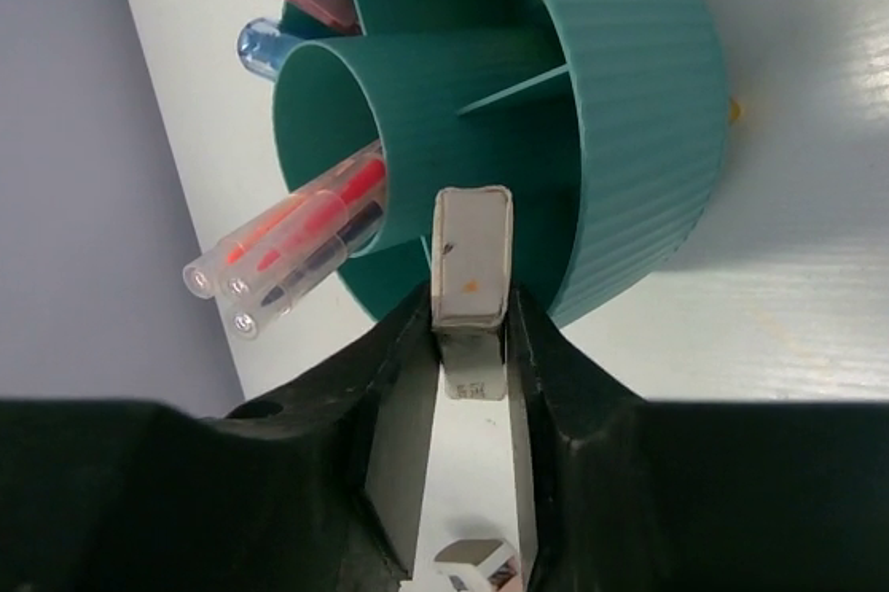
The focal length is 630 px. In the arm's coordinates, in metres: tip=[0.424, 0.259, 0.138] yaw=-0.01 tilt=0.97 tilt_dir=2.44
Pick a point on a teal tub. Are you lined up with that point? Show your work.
Teal tub: at (642, 78)
Spot straight below the gripper: (694, 215)
Error right in the image ≈ 0.010 m (measured parallel to the ground, though from here the point appears left of the landing spot)
Error up in the image ≈ 0.049 m
Image right, in the arm's axes = (cos(yaw), sin(yaw)) = (cos(-0.01), sin(-0.01)) = (1.000, -0.010)
Image up, in the arm's axes = (-sin(yaw), cos(yaw)) = (0.010, 1.000)
Move = error right · image right + error up · image up = 0.010 · (1.000, -0.010) + 0.049 · (0.010, 1.000) = (0.010, 0.049) m
New position = tip + move = (0.424, 0.259) + (0.010, 0.049) = (0.434, 0.308) m
Distance to move = √(0.010² + 0.049²) = 0.050 m
Lined up (within 0.02 m)? 0.050 ≥ 0.02, so no
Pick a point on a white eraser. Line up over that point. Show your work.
White eraser: at (470, 257)
Spot straight below the gripper: (694, 215)
Error right in the image ≈ 0.009 m (measured parallel to the ground, though from here the point appears left of the landing spot)
Error up in the image ≈ 0.015 m (measured parallel to the ground, though from here the point appears below the landing spot)
Image right, in the arm's axes = (cos(yaw), sin(yaw)) = (cos(-0.01), sin(-0.01)) = (1.000, -0.010)
Image up, in the arm's axes = (-sin(yaw), cos(yaw)) = (0.010, 1.000)
Move = error right · image right + error up · image up = 0.009 · (1.000, -0.010) + 0.015 · (0.010, 1.000) = (0.009, 0.015) m
New position = tip + move = (0.424, 0.259) + (0.009, 0.015) = (0.433, 0.274) m
Distance to move = √(0.009² + 0.015²) = 0.017 m
Lined up before the move (within 0.02 m)? 0.017 < 0.02, so yes
